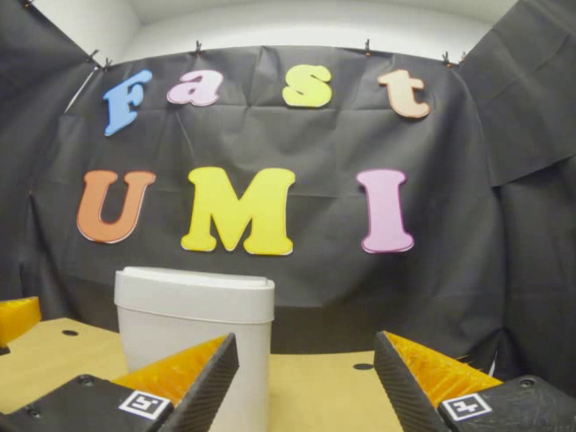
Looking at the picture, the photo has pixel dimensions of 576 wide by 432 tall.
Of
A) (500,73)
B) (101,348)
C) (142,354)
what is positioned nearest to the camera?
(142,354)

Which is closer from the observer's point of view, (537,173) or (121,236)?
(537,173)

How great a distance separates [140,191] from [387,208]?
2.762 feet

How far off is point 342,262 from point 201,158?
0.607m

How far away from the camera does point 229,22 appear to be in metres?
1.527

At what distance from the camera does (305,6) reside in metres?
1.537

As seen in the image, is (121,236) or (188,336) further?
(121,236)

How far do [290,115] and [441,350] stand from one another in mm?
1058

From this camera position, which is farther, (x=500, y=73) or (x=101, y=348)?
(x=500, y=73)

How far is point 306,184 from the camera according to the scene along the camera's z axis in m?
0.891

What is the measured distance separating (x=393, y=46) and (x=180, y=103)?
98.4cm

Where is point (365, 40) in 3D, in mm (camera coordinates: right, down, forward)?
(348, -947, 1057)

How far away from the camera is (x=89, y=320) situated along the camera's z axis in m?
0.769

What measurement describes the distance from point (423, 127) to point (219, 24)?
167.6 cm

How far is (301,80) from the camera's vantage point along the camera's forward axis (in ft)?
3.292

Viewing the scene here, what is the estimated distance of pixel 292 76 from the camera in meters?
1.011

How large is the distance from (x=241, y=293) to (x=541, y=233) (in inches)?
33.01

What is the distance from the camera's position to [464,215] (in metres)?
0.803

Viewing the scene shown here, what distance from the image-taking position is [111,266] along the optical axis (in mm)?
820

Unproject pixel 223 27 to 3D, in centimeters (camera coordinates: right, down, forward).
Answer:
(-48.7, -149.0, 151.6)

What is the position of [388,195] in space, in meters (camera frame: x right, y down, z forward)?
(0.314, -0.074, 0.842)

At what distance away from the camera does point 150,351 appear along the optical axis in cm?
27.3

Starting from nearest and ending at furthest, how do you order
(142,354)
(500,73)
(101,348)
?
(142,354) → (101,348) → (500,73)
